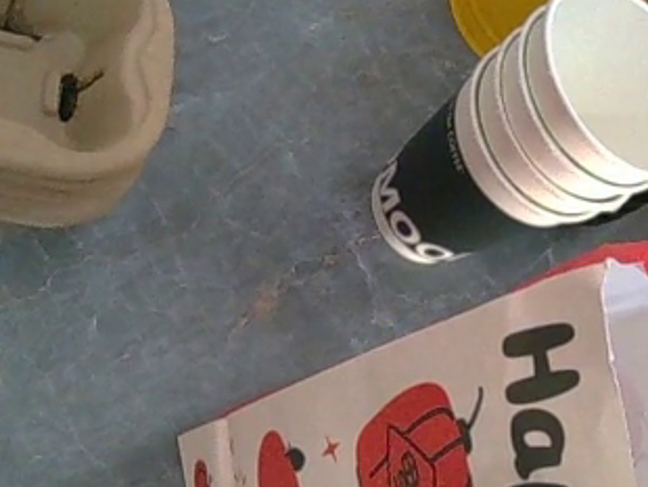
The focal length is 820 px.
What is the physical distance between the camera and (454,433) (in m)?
0.17

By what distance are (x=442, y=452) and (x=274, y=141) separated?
28.0 centimetres

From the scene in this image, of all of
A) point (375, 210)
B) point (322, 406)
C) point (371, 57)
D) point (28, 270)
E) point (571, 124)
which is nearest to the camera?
point (322, 406)

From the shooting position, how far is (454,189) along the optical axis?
1.239ft

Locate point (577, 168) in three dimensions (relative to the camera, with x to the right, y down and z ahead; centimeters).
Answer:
(10.1, -3.0, 32.3)

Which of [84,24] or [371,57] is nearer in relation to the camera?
[84,24]

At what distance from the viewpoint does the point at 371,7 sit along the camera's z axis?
1.630 ft

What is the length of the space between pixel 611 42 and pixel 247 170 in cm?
18.3

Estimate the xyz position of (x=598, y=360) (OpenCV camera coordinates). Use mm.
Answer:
(48, 20, 139)

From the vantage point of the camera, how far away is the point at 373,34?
0.49 m

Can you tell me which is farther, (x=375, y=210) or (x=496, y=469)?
(x=375, y=210)

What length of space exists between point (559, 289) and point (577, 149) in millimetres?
183

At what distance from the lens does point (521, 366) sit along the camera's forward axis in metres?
0.16

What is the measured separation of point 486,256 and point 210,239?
168 mm

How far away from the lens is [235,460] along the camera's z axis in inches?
11.82

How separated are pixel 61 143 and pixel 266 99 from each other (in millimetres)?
138

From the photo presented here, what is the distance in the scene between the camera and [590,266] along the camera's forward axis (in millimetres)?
144

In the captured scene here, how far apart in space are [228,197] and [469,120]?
4.96 inches

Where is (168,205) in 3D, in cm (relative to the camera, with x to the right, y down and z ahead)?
(-7.2, -1.7, 39.6)

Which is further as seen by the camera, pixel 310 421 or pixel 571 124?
pixel 571 124

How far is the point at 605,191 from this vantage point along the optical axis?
33.5 centimetres

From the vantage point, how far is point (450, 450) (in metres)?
0.17

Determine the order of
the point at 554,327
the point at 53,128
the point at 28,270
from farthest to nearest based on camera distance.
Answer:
the point at 28,270 > the point at 53,128 > the point at 554,327
